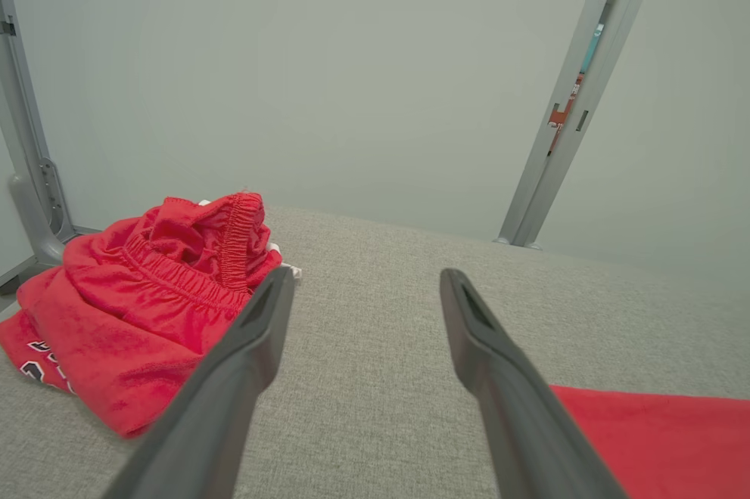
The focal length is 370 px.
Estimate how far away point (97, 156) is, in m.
0.762
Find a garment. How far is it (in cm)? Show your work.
Location: (128, 312)
Edges: (60, 388), (207, 204)
Apparent span = √((207 - 60)² + (388 - 204)²) = 236 px
Real span ≈ 13.4 cm
Distance = focal length · real span / apparent span = 370 · 13.4 / 236 = 21.0 cm
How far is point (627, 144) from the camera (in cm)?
63.2
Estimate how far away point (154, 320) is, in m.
0.204
